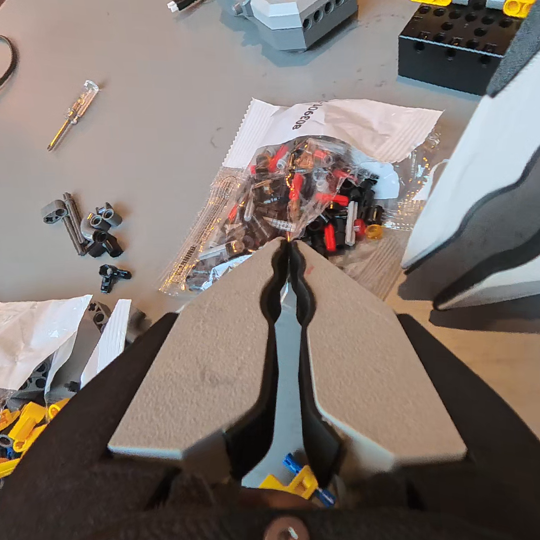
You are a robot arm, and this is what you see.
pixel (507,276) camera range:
11.8 cm
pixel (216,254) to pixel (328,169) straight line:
7.0 cm
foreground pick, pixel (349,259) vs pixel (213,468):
pixel (213,468)
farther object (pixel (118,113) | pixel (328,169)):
pixel (118,113)
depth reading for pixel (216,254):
19.3 cm
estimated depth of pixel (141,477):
6.2 cm
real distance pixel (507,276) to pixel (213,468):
10.6 cm
